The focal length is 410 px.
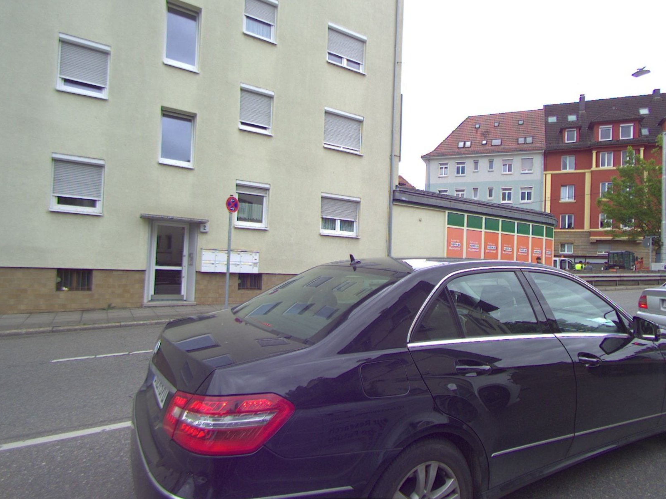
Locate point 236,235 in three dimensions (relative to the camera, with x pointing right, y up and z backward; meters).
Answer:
(-2.93, 0.39, -12.71)

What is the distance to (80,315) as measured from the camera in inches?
377

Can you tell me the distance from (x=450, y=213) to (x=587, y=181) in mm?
37267

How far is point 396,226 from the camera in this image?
15.9m

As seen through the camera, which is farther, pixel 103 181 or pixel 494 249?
pixel 494 249

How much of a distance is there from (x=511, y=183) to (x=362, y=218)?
39884mm

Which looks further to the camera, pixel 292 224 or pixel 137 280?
pixel 292 224

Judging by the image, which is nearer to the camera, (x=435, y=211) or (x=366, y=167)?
(x=366, y=167)

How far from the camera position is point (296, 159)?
13.8 m

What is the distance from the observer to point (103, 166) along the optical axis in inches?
433

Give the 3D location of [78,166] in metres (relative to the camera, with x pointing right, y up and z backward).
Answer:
(-6.46, 2.04, -10.83)

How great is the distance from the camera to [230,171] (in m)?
12.6

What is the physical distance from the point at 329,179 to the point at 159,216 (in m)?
5.60

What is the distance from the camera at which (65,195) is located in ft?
35.7

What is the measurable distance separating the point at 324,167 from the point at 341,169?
2.37 ft

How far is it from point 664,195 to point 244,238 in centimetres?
2827

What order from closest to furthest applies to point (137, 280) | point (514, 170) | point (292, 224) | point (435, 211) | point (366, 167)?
point (137, 280), point (292, 224), point (366, 167), point (435, 211), point (514, 170)

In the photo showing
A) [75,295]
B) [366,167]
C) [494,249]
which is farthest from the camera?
[494,249]

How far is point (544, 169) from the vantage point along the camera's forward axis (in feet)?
155

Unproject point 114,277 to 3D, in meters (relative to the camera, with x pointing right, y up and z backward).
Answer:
(-5.74, -0.71, -11.13)

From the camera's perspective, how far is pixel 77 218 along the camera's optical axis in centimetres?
1069

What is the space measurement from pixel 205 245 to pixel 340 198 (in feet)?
16.5

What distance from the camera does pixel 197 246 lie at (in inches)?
477
